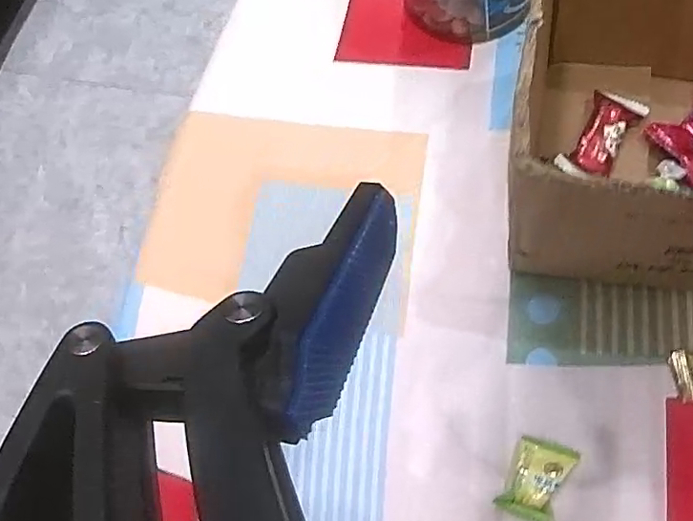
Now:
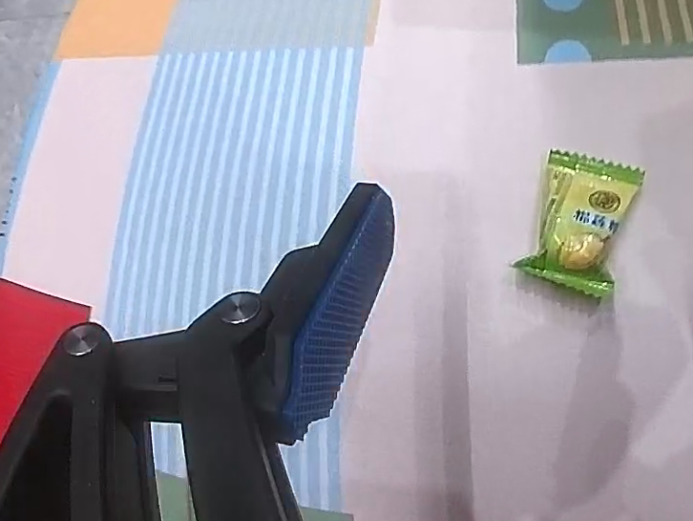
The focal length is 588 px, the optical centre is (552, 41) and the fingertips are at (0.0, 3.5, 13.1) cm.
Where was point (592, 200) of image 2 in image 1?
[545, 468]
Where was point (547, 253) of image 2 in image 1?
[515, 497]
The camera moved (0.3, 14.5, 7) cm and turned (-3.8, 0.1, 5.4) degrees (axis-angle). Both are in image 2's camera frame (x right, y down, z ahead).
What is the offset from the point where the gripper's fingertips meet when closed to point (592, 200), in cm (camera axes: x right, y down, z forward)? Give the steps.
In image 1: (545, 468)
Lens distortion: too large to triangulate
Estimated depth ≈ 17.8 cm
Right of the camera = (x - centre x) * depth / focal length = (592 - 552) * 17.8 / 588 = 1.2 cm
Down from the camera = (y - centre y) * depth / focal length = (200 - 41) * 17.8 / 588 = 4.8 cm
Offset = (right, down, depth) - fingertips = (1.2, 4.8, 17.8) - (0.0, 3.5, 13.1) = (1.2, 1.3, 4.7) cm
Between the fingers? no
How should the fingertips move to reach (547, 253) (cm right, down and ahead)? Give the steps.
In image 1: (515, 497)
Lens distortion: too large to triangulate
Estimated depth ≈ 16.8 cm
Right of the camera ≈ -0.2 cm
Down from the camera ≈ 6.3 cm
Offset = (right, down, depth) - fingertips = (-0.2, 6.3, 16.8) - (0.0, 3.5, 13.1) = (-0.2, 2.8, 3.7) cm
Between the fingers? no
